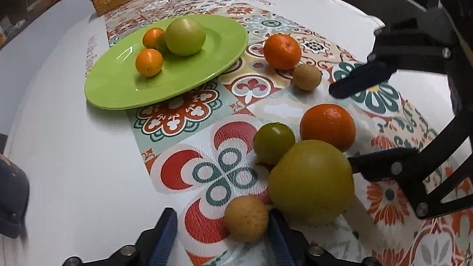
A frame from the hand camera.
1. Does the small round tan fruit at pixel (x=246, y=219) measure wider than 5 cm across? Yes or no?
no
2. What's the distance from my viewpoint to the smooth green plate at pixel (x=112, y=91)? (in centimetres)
The camera is 19.4 cm from the smooth green plate at pixel (x=112, y=91).
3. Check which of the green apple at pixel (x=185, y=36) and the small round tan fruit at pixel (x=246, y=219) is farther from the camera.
The green apple, I'd say.
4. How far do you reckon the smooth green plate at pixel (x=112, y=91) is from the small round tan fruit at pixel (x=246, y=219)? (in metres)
Best guess: 0.198 m.
